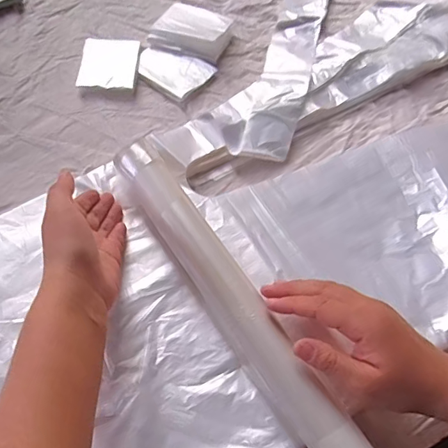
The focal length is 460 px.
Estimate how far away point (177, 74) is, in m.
0.514
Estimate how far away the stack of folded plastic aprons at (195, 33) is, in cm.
53.0
